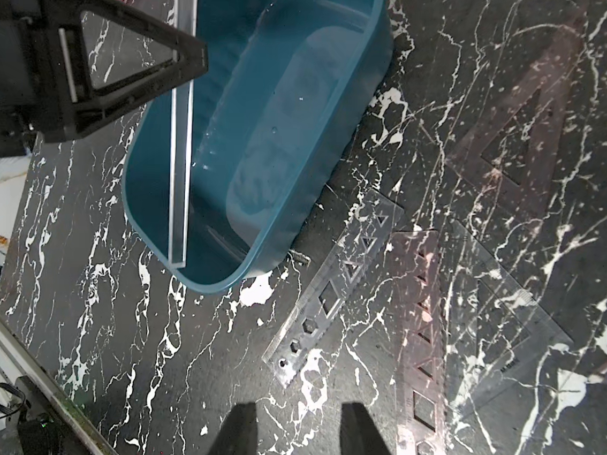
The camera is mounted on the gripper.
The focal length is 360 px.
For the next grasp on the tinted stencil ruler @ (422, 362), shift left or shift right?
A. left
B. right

B

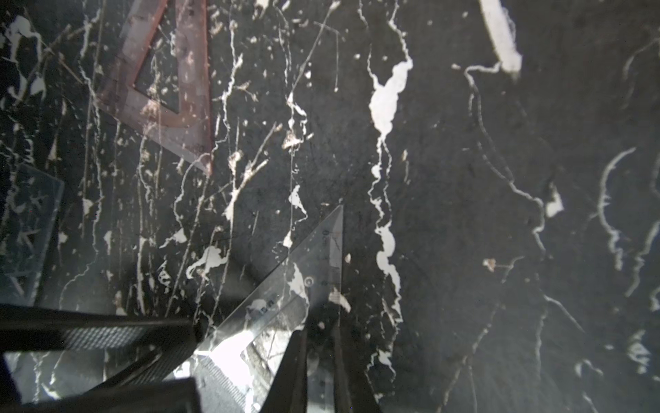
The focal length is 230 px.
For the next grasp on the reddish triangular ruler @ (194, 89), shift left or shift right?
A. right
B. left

B

